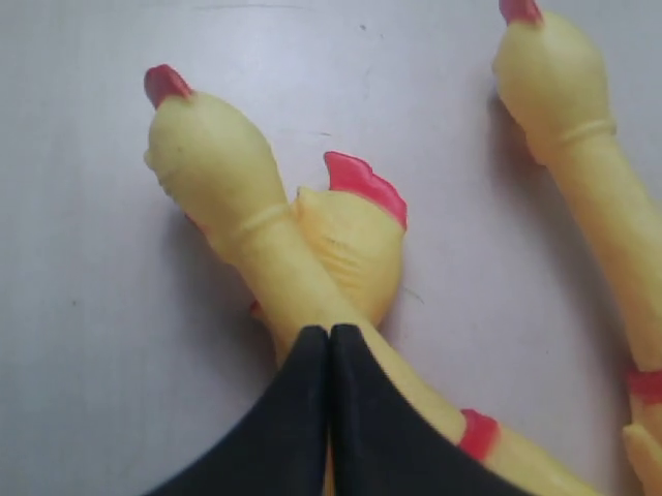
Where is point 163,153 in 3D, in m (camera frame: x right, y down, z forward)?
(-0.051, -0.022, 0.156)

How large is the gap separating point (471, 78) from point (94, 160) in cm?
17.7

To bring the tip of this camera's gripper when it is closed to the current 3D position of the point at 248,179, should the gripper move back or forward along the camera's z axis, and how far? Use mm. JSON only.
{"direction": "forward", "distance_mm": 33}

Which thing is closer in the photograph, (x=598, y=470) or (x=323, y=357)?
(x=323, y=357)

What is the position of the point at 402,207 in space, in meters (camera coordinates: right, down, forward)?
(0.028, -0.007, 0.195)

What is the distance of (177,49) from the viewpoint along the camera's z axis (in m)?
0.239

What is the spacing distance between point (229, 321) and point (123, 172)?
7.9 centimetres

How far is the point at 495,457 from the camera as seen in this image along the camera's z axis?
151 mm

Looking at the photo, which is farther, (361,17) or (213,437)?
(361,17)

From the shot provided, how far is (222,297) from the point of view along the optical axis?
7.93 inches

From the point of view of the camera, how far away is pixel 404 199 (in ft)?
0.733

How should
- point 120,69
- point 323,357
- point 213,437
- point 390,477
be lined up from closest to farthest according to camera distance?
point 390,477, point 323,357, point 213,437, point 120,69

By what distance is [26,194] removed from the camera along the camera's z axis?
0.684 ft

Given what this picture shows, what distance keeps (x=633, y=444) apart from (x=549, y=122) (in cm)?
11.6

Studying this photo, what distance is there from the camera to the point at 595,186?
0.621 feet

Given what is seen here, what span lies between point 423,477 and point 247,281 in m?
0.106

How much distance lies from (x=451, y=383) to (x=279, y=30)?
17.9 cm

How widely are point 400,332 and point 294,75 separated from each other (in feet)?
0.417

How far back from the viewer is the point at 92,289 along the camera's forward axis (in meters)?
0.198

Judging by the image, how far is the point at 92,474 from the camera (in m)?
0.177

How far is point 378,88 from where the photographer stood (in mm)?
242

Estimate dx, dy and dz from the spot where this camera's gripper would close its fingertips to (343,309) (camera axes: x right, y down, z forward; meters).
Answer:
(0.005, -0.007, 0.033)

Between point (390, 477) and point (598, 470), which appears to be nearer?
point (390, 477)

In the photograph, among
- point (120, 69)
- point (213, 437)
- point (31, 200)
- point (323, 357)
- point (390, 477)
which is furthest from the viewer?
point (120, 69)

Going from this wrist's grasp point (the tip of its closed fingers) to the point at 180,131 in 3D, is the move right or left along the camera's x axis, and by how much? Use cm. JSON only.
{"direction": "left", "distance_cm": 4.4}

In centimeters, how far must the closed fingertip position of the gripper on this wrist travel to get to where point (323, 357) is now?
2.2

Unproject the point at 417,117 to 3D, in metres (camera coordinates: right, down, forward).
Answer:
(0.041, -0.051, 0.239)
